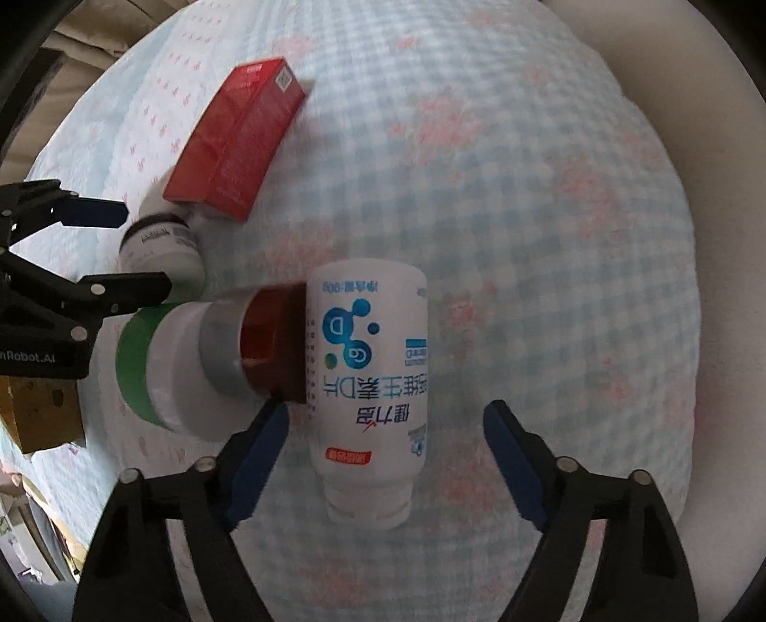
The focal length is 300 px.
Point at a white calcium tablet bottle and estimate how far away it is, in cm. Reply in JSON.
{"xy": [365, 307], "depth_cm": 10.9}
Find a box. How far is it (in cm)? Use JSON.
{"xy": [224, 161], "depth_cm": 13.0}
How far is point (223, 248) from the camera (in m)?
0.17
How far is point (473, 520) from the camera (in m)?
0.15
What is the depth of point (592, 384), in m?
0.14
